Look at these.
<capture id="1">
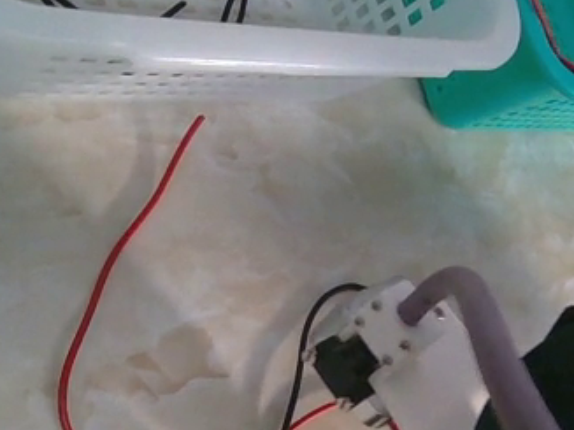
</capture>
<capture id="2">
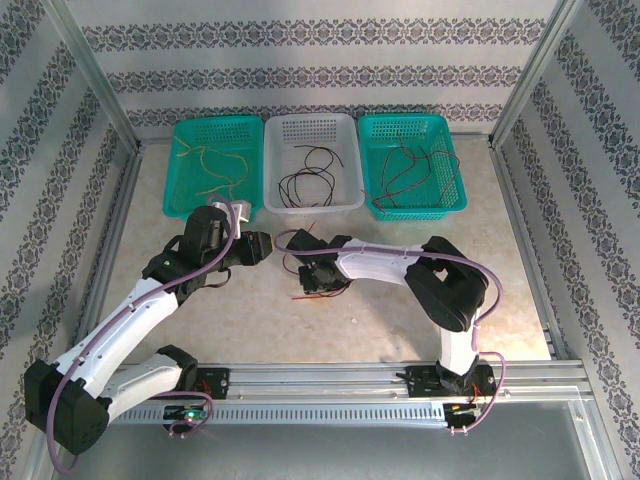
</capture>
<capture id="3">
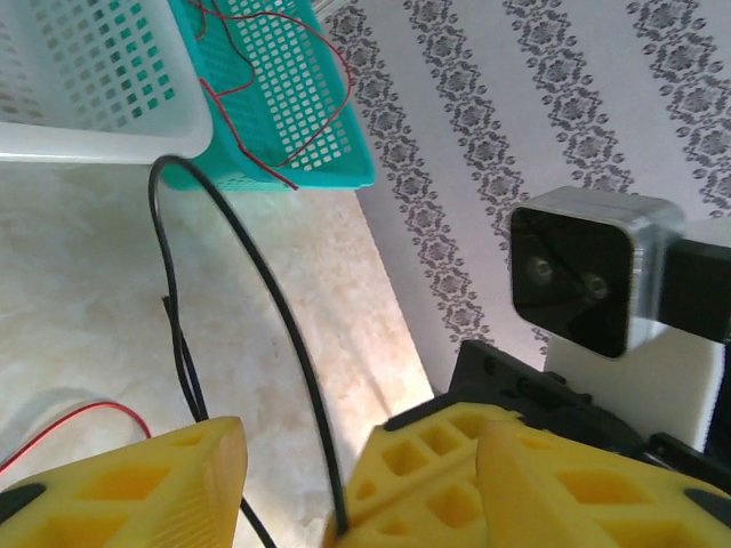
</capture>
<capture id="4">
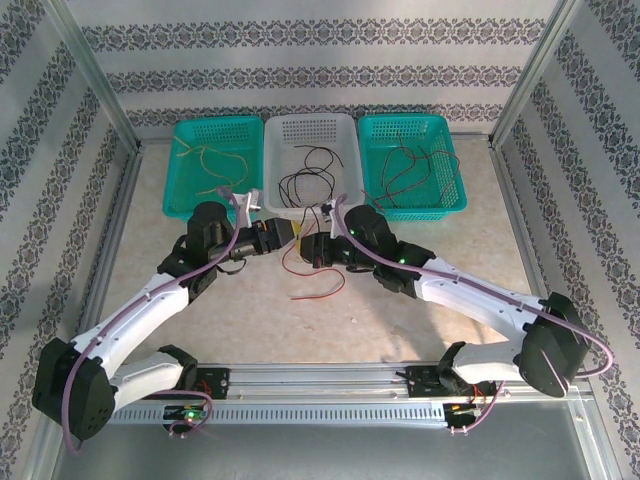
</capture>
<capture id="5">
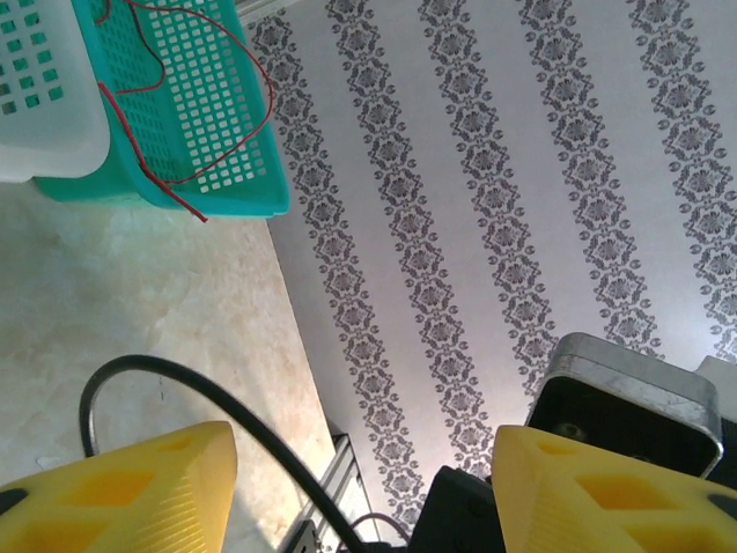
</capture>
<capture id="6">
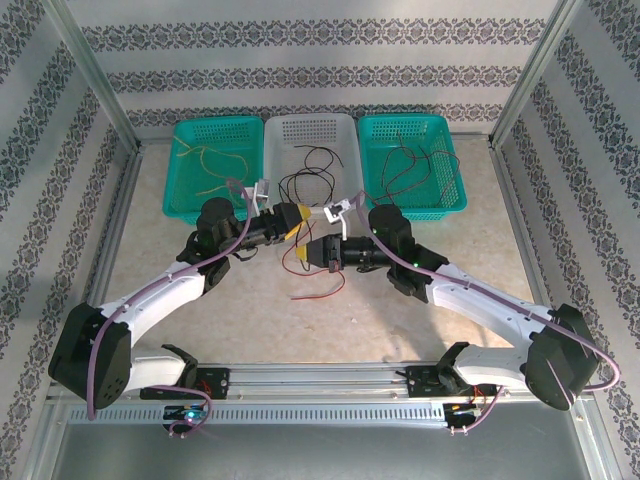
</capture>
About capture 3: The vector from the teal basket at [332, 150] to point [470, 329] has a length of 391 millimetres.
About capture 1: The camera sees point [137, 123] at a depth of 331 millimetres.
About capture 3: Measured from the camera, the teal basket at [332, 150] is 544 millimetres away.
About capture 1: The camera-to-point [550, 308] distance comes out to 436 millimetres.
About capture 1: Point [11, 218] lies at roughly 283 millimetres from the camera.
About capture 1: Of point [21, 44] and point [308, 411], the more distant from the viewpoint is point [308, 411].
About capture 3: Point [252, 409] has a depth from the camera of 394 millimetres.
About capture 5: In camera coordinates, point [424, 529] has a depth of 158 millimetres.
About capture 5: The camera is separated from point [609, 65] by 640 millimetres.
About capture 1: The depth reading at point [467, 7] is 342 millimetres.
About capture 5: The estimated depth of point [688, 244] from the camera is 642 millimetres.
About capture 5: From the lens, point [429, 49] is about 691 millimetres away.
